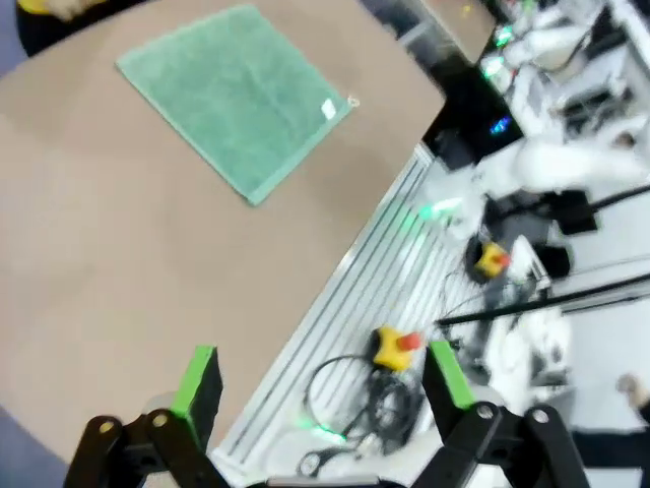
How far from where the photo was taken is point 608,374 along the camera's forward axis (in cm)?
200.8

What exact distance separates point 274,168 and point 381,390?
501 mm

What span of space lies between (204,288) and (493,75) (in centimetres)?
200.8

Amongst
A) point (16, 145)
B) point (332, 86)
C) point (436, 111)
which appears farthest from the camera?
point (436, 111)

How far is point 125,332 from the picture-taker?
402mm

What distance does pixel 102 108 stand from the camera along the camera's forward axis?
438 millimetres

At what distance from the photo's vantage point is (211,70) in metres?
0.561

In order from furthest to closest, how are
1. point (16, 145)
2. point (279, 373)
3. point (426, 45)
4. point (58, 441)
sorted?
1. point (426, 45)
2. point (279, 373)
3. point (16, 145)
4. point (58, 441)

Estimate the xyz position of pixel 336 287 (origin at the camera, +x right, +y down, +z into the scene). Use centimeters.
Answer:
(2.7, 7.9, 77.5)

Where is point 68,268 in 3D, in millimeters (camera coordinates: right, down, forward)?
(-314, 23, 377)

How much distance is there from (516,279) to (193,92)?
113.3 cm

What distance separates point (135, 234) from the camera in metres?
0.438

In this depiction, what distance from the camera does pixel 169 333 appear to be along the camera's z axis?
43.4cm

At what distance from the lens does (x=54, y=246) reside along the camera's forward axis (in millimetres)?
371

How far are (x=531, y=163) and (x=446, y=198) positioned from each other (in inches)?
11.59

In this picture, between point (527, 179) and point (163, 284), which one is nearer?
point (163, 284)

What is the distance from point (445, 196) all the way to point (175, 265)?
0.759 m

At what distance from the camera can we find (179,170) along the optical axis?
0.493 metres

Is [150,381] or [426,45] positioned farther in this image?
[426,45]

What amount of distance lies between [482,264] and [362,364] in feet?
1.762

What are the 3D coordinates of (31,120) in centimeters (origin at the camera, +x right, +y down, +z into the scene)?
(-40.3, -17.8, 37.1)

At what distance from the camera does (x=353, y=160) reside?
2.300 ft

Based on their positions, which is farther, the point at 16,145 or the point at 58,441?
the point at 16,145
